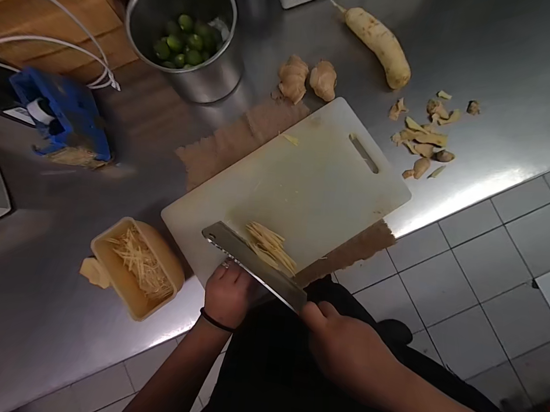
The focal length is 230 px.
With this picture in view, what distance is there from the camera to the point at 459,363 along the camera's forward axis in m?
1.287

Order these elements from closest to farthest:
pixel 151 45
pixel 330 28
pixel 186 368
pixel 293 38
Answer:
pixel 186 368 → pixel 151 45 → pixel 330 28 → pixel 293 38

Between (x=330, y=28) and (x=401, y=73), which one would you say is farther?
(x=330, y=28)

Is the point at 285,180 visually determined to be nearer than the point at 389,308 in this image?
Yes

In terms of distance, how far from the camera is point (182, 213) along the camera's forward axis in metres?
0.391

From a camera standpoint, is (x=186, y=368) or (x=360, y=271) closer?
(x=186, y=368)

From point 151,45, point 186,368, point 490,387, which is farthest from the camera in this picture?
point 490,387

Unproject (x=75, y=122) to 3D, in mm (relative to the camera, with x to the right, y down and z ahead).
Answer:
(-311, -130, 362)

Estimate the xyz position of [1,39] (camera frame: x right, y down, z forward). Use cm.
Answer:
(-38.5, -23.4, 32.8)

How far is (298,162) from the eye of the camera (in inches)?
15.29

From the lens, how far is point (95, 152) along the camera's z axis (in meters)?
0.381

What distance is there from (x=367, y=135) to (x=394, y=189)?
0.333 feet

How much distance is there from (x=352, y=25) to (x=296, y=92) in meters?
0.160

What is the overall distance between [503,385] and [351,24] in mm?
1745

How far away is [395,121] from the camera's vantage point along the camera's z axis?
404 millimetres

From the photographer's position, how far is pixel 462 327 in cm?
132.5

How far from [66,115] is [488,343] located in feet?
6.232

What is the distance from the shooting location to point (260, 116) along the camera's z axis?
0.408 metres

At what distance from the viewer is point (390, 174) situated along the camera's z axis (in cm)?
37.7

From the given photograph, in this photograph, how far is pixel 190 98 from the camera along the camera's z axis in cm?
42.4

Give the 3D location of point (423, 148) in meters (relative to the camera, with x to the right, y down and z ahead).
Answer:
(0.252, -0.097, 0.393)

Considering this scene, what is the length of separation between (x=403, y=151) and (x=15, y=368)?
1143 mm

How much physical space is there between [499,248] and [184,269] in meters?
1.664
